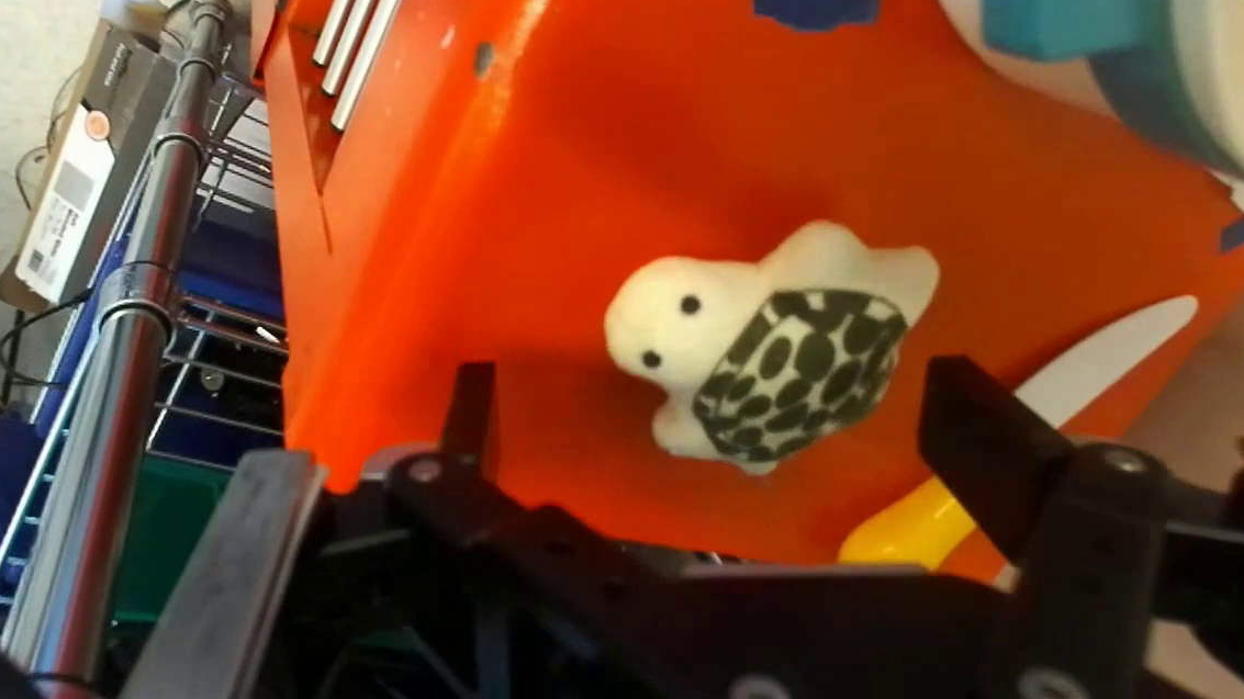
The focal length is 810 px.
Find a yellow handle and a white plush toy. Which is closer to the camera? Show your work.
Yellow handle: pixel (905, 528), depth: about 23.3 cm
White plush toy: pixel (684, 320), depth: about 17.1 cm
Comparison: 17.1 < 23.3
Closer to the camera: white plush toy
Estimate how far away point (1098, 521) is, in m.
0.096
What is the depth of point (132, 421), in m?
0.293
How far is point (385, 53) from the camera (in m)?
0.212
